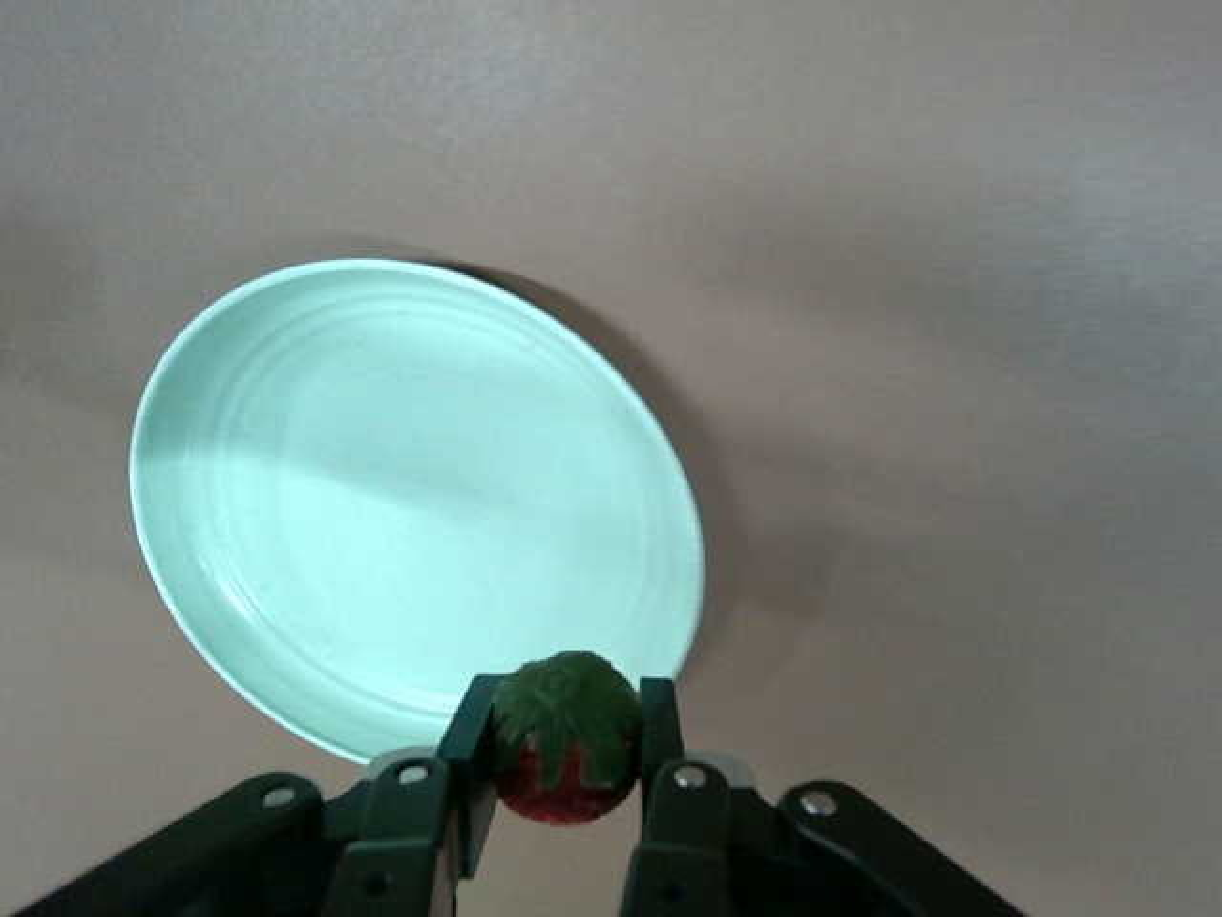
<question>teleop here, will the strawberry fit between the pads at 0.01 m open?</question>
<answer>Nope</answer>
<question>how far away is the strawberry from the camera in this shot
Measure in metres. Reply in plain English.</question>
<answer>Its depth is about 0.129 m.</answer>
